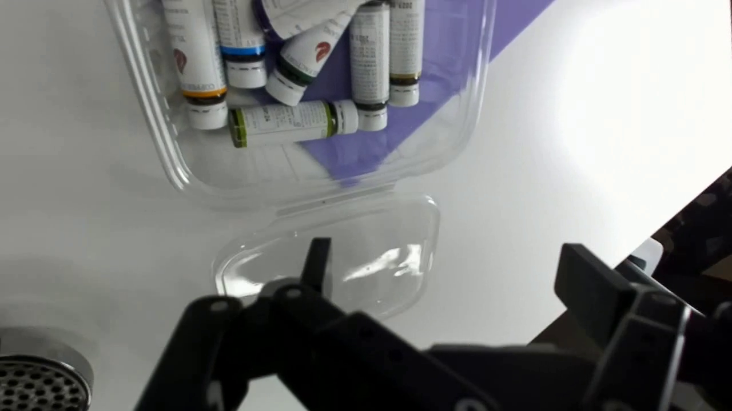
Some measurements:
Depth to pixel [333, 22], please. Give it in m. ~0.22 m
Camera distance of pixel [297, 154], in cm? ~29 cm
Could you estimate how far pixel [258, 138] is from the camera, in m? ~0.25 m
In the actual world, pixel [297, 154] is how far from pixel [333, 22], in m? ~0.10 m
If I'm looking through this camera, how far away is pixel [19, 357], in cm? ~28 cm
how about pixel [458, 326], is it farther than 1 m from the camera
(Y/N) N
